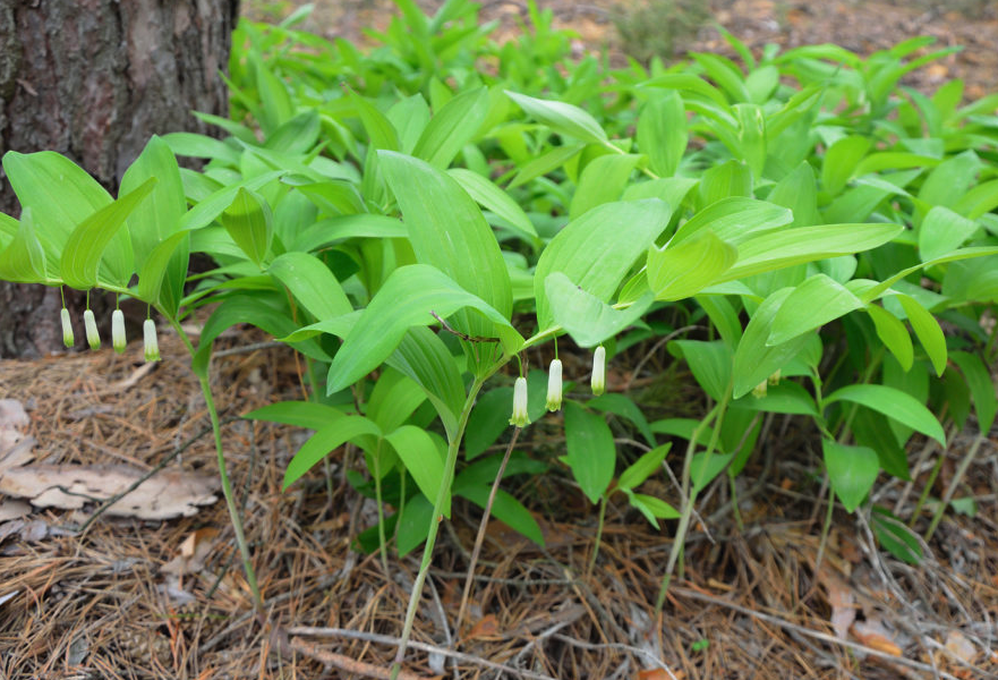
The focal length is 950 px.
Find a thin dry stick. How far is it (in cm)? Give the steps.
Position in the image: (482, 532)
Edges: (454, 631), (515, 427)
Size in the image = sqrt((515 - 454)^2 + (631 - 427)^2) = 213 px
Actual size ≈ 10.7 cm
Depth = focal length * actual size / size in the image = 950 * 10.7 / 213 = 47.7 cm
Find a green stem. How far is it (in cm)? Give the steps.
Position in the image: (222, 472)
Edges: (170, 315), (261, 614)
Size in the image = sqrt((261 - 170)^2 + (614 - 315)^2) = 313 px
Actual size ≈ 15.9 cm
Depth = focal length * actual size / size in the image = 950 * 15.9 / 313 = 48.3 cm
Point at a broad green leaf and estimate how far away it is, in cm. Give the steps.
Position in the image: (403, 314)
Edges: (333, 359), (467, 291)
Size in the image = sqrt((467 - 333)^2 + (359 - 291)^2) = 150 px
Actual size ≈ 5.4 cm
Depth = focal length * actual size / size in the image = 950 * 5.4 / 150 = 34.2 cm
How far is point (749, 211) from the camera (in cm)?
38.5
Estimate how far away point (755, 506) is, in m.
0.624
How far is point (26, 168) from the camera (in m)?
0.423
